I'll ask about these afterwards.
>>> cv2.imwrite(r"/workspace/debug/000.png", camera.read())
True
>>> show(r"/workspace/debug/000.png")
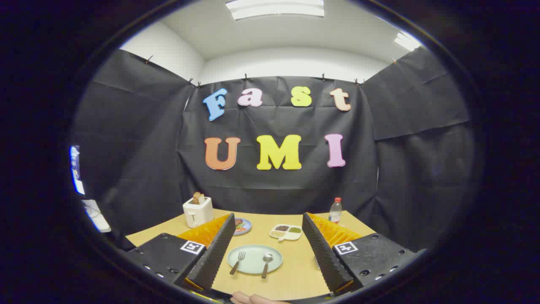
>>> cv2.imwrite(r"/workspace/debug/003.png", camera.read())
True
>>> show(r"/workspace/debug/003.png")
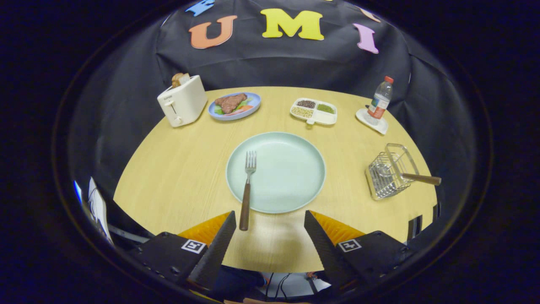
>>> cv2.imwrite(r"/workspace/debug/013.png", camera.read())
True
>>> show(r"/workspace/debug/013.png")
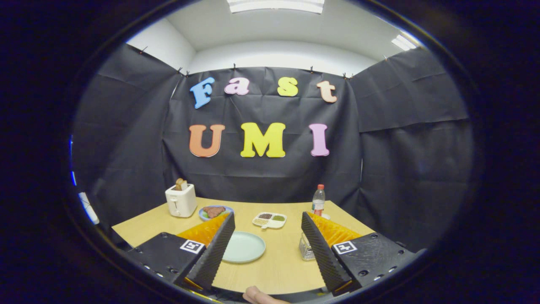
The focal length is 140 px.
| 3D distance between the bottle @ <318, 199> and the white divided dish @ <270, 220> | 27.1 cm |
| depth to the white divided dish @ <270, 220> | 62.3 cm |
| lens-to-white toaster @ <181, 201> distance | 52.2 cm |
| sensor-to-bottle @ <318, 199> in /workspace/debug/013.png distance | 59.6 cm |
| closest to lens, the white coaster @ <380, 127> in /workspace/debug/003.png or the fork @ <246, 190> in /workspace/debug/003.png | The fork |
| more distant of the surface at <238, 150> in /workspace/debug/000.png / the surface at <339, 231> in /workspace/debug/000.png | The surface at <238, 150> in /workspace/debug/000.png |
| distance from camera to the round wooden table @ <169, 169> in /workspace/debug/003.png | 29.4 cm |
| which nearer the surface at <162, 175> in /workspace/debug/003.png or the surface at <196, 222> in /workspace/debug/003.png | The surface at <196, 222> in /workspace/debug/003.png |
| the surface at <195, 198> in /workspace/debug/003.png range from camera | 24.2 cm |
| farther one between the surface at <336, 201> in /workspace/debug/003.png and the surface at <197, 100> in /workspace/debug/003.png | The surface at <197, 100> in /workspace/debug/003.png |
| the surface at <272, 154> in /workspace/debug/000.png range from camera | 110.0 cm |
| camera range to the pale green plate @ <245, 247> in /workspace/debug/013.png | 38.2 cm |
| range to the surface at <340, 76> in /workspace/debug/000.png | 117.7 cm |
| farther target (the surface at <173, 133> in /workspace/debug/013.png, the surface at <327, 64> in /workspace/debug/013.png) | The surface at <327, 64> in /workspace/debug/013.png |
